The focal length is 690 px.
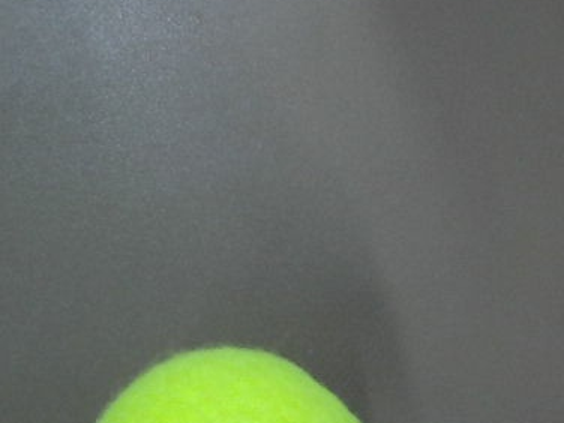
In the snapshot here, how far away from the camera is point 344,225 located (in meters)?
0.203

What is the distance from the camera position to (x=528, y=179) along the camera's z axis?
217 mm

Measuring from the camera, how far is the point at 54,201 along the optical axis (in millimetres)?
189

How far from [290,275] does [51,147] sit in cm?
7.7

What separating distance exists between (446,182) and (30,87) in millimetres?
125

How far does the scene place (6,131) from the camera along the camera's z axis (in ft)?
0.622

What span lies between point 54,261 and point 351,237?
84 mm

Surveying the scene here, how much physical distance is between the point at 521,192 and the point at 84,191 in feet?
0.422

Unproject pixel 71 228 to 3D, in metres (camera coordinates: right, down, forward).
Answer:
(-0.059, 0.005, 0.189)

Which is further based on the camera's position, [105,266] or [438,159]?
[438,159]

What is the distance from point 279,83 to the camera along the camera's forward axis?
0.207 meters

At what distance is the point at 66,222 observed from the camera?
0.189 m

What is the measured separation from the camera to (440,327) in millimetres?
204

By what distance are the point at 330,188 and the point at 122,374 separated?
78mm

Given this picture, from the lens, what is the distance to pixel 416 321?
0.202 m

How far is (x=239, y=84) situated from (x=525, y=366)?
4.49 inches

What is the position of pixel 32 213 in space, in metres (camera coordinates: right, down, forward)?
(-0.070, 0.001, 0.188)

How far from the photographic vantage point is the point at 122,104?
0.197 meters

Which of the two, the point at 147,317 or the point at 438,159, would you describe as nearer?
the point at 147,317

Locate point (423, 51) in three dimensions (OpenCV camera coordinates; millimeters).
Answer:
(44, -50, 217)
